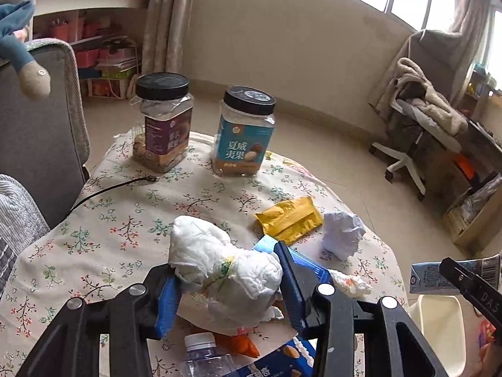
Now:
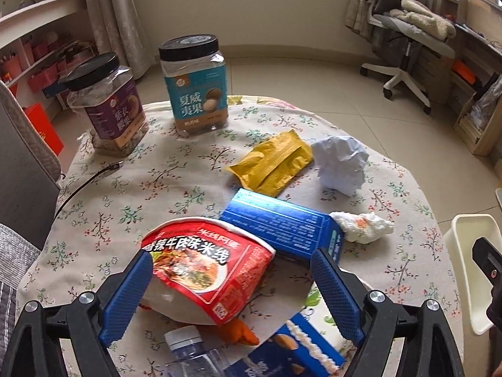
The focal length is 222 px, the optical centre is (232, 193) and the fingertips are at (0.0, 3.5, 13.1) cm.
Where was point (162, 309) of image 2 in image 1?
[187, 314]
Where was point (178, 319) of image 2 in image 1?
[200, 325]
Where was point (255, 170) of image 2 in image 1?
[275, 222]
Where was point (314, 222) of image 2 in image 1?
[316, 273]
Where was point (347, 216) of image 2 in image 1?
[339, 274]
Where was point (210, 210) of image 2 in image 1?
[233, 244]
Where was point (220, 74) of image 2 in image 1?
[268, 134]
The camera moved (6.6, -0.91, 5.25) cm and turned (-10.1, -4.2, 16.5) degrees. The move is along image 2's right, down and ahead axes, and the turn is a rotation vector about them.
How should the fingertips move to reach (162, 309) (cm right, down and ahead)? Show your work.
Same point in image 1: (187, 314)
Lens distortion: too large to triangulate
Depth ≈ 16.5 cm
Right of the camera ≈ -5.9 cm
Down from the camera ≈ 9.9 cm
From the fingertips = (right, down, depth) - fingertips = (-5.9, 9.9, 16.5) - (0.0, 3.5, 13.1) = (-5.9, 6.4, 3.4) cm
Is that point where the fingertips would close? no
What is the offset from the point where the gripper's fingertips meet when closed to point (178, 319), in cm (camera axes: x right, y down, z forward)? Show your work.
Same point in image 1: (200, 325)
Lens distortion: too large to triangulate
Depth ≈ 16.8 cm
Right of the camera ≈ -4.7 cm
Down from the camera ≈ 11.1 cm
From the fingertips = (right, down, depth) - fingertips = (-4.7, 11.1, 16.8) - (0.0, 3.5, 13.1) = (-4.7, 7.6, 3.7) cm
Is that point where the fingertips would close? no
